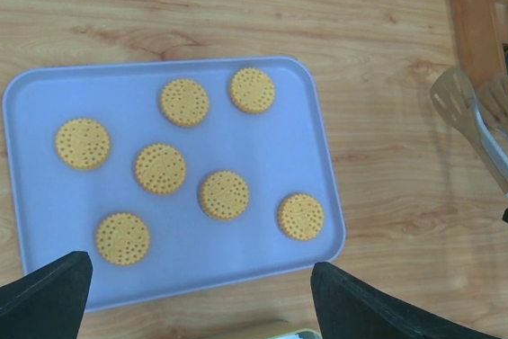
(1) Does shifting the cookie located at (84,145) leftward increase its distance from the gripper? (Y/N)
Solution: Y.
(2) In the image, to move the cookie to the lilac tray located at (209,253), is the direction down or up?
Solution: down
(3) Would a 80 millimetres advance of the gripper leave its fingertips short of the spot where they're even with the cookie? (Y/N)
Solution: Y.
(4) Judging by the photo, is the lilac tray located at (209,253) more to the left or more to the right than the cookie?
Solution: right
